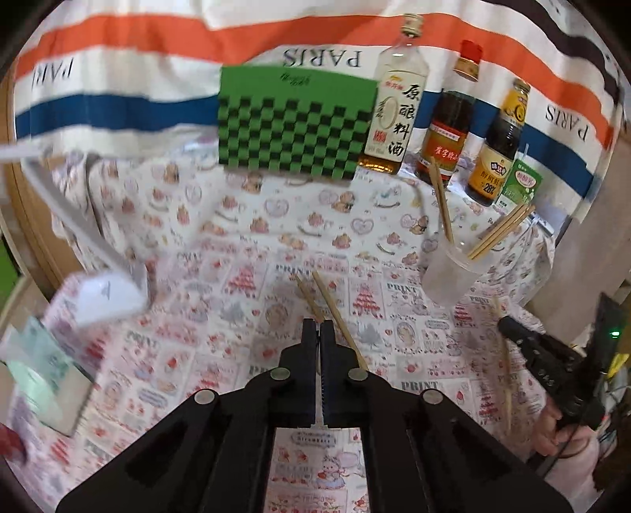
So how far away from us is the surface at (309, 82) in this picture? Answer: Roughly 203 mm.
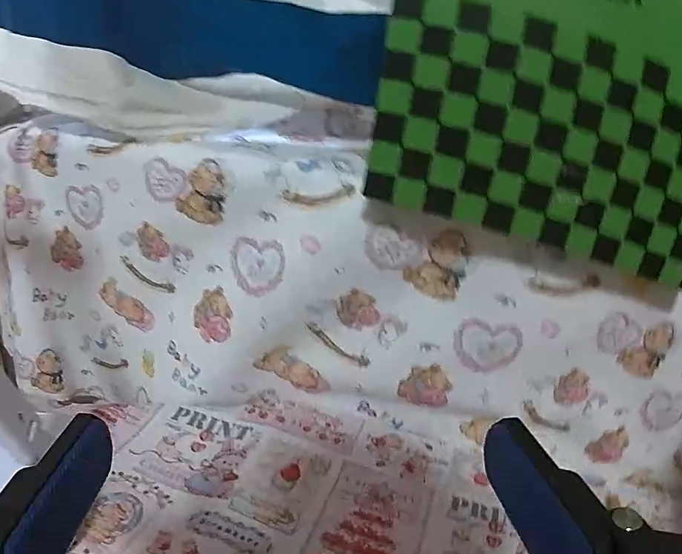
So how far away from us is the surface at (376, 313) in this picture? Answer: Roughly 238 mm.
